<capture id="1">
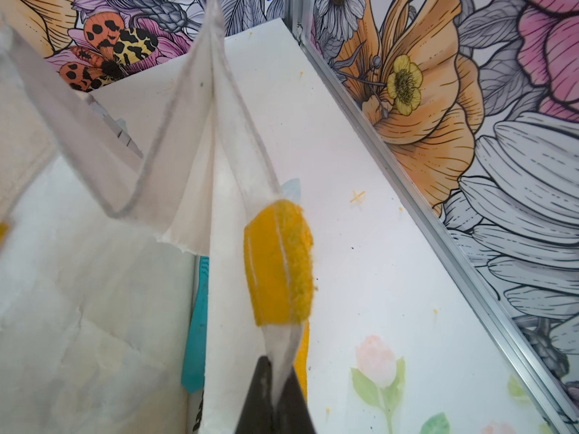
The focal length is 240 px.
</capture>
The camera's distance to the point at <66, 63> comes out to 13.6 inches.
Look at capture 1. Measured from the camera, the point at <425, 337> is 10.8 inches away.
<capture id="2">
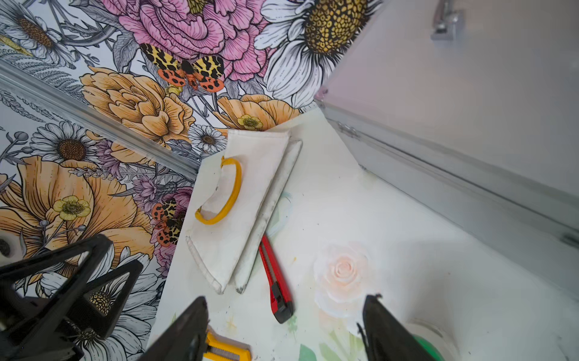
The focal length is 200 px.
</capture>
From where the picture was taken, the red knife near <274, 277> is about 14.0 inches away.
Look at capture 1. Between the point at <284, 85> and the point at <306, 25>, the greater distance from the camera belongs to the point at <306, 25>.
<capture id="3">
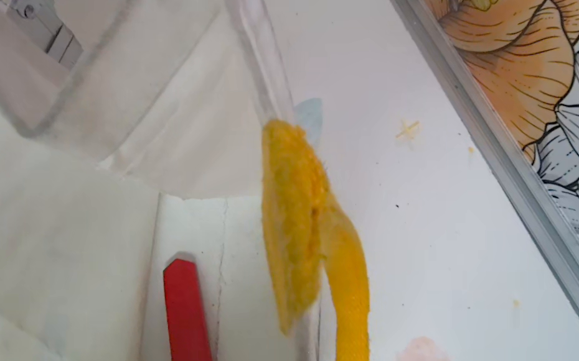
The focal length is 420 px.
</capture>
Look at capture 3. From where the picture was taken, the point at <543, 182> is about 15.4 inches away.
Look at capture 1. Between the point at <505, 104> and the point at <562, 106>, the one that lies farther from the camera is the point at <505, 104>.
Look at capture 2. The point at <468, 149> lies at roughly 4.8 inches from the camera.
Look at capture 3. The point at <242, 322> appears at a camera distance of 12.4 inches.
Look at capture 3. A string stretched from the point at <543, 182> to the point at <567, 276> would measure 3.3 inches.
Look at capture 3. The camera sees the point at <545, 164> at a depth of 15.0 inches.
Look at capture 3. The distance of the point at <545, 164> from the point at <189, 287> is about 13.0 inches.
